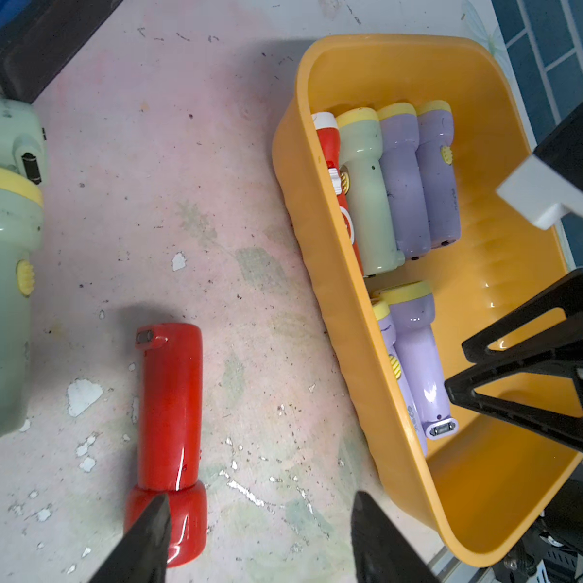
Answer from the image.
Q: Sideways adjustment for the yellow tray @ column 511, row 241, in cm? Answer in JSON. Count right as positive.
A: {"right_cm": 25.5}
Q: How far is the red flashlight @ column 169, row 403 from where the fingertips are, in cm? Answer in JSON.
A: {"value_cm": 10.0}
Q: Find the distance between the yellow tray @ column 511, row 241 and the camera. In cm, please. Answer in JSON.
A: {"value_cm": 33.1}
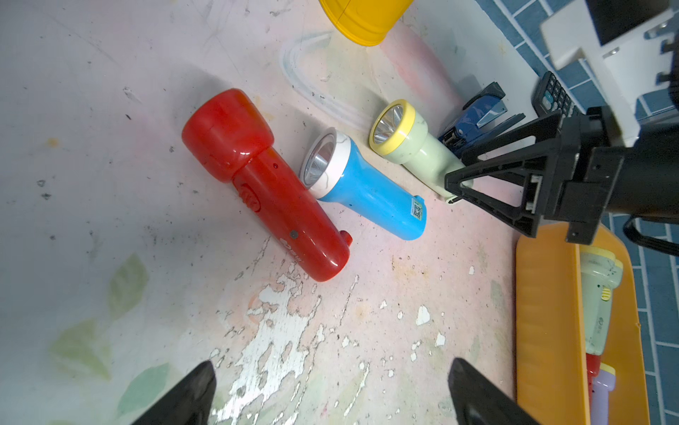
Q: Sideways adjustment for the red plastic flashlight @ column 264, row 192, in cm? Answer in JSON. Positive means right.
A: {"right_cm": -4.0}
Q: Find the distance between the red plastic flashlight @ column 264, row 192 and the camera. In cm, please. Answer in JSON.
A: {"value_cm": 14.3}
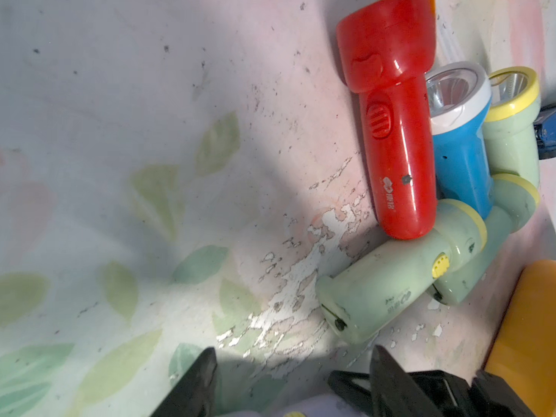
Q: Sideways adjustment for the yellow storage box @ column 552, row 335, in cm? Answer in JSON. Positive means right.
A: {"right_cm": 29.6}
Q: Find the distance between the red flashlight @ column 390, row 119 and the camera. In cm, please. Answer in JSON.
A: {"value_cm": 13.0}
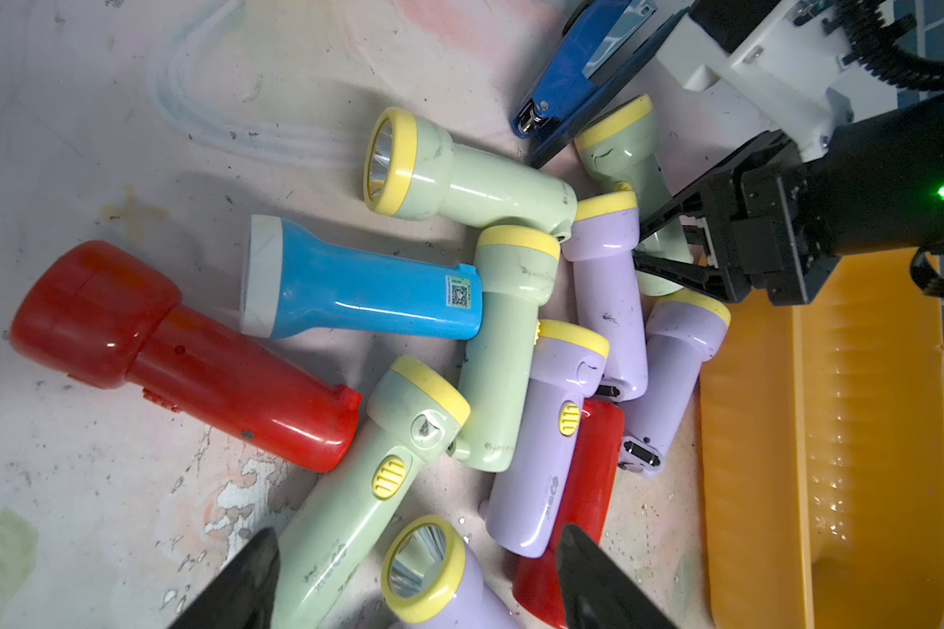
Q: Sideways adjustment for the blue-and-black stapler @ column 577, row 60, in cm? Answer in JSON. Count right as positive.
A: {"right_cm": 9.9}
Q: Find the distance between the blue-and-black stapler @ column 577, row 60 and the camera. In cm, please. Answer in JSON.
A: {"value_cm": 23.0}
